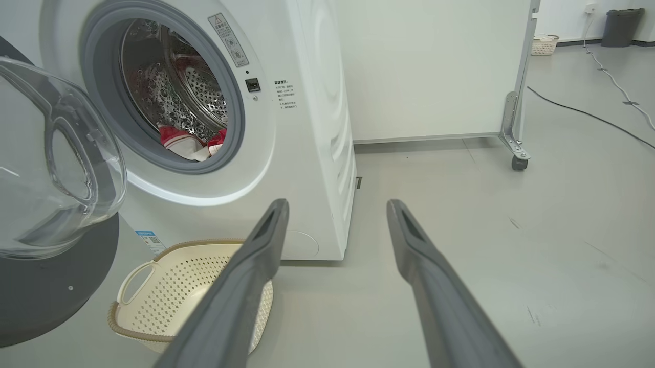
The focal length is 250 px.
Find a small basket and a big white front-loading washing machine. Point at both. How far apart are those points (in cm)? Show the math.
Small basket: at (146, 318), depth: about 53.6 cm
Big white front-loading washing machine: at (260, 42), depth: about 38.1 cm
Gap across the image: about 57.4 cm
Depth gap = 53.6 - 38.1 = 15.5 cm
Distance = sqrt(gap across the image^2 + depth gap^2) = sqrt(57.4^2 + 15.5^2) = 59.5 cm
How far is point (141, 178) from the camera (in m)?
0.61
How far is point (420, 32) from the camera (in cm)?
82.9
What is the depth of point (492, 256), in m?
0.64
